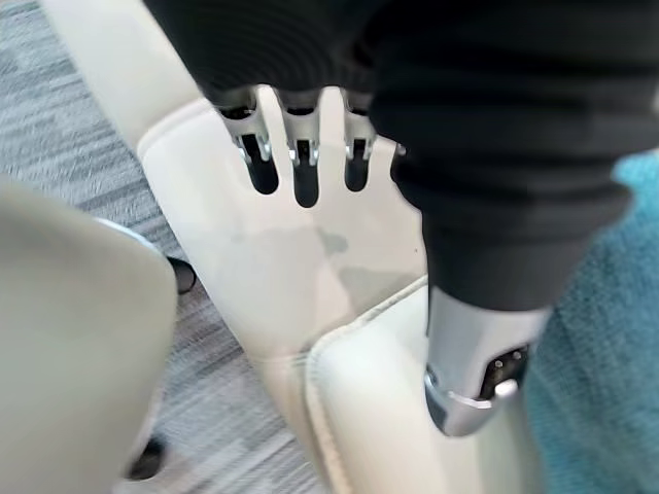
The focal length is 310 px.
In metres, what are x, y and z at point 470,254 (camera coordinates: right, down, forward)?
(0.026, 0.000, 0.061)

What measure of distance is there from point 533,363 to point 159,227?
0.604 m

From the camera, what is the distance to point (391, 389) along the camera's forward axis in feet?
0.624

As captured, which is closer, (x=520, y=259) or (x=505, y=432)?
(x=520, y=259)

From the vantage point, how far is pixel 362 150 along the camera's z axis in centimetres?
15.6

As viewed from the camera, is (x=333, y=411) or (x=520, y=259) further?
(x=333, y=411)

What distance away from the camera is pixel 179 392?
0.556 m

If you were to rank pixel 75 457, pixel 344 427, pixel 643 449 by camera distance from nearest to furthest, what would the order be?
pixel 643 449
pixel 75 457
pixel 344 427

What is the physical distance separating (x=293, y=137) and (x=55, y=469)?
0.194 meters

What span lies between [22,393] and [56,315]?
0.037 metres

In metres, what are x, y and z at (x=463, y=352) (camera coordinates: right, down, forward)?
(0.029, 0.022, 0.073)

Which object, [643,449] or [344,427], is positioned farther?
[344,427]

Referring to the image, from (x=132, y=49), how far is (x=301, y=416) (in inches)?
10.90

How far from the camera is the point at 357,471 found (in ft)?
0.645

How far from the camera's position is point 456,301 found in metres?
0.068

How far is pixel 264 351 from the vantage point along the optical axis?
241 millimetres

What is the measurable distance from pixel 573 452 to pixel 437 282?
14.2cm

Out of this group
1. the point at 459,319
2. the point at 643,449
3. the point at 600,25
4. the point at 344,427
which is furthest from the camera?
the point at 344,427

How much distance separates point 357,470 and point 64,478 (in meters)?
0.156

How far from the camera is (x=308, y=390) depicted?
0.766 feet

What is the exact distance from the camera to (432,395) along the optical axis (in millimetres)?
89

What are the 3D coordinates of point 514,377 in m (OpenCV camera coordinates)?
(0.043, 0.030, 0.076)

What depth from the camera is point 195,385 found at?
565 millimetres
